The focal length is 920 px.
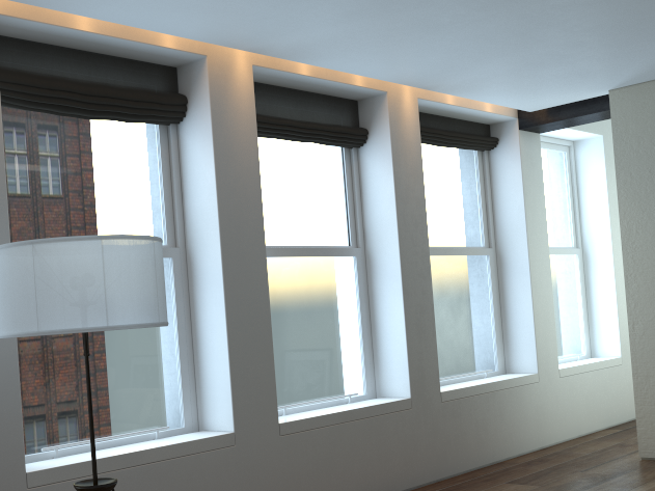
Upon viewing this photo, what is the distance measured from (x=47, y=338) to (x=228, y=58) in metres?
2.12

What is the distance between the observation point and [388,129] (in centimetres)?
711

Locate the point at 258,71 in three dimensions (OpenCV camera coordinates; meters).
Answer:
(-0.46, -1.16, 6.17)

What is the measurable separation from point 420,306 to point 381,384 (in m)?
0.67

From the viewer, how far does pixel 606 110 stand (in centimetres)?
808

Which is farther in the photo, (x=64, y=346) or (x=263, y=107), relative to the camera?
(x=263, y=107)

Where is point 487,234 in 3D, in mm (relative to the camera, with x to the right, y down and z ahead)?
(1478, -100, 8719)

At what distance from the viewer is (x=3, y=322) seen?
11.6ft

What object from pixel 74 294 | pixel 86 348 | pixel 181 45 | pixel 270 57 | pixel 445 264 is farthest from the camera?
pixel 445 264

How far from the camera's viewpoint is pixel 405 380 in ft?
22.9

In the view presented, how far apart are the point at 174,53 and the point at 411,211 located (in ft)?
7.94

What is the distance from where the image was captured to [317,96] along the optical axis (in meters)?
6.93

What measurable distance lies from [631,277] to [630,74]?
1602 mm

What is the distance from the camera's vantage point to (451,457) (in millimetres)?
7268

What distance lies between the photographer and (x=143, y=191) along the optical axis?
5.69 metres

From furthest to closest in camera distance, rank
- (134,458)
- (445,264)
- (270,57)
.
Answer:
(445,264), (270,57), (134,458)

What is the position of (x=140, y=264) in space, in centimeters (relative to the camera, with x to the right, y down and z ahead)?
(-74, 7, 360)

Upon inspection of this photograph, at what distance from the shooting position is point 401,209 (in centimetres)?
710

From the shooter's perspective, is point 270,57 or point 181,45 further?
point 270,57

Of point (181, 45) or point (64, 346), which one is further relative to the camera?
point (181, 45)

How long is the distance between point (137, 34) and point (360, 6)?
4.25 feet

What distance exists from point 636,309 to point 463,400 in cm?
156

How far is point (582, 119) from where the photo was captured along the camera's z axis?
27.6 feet
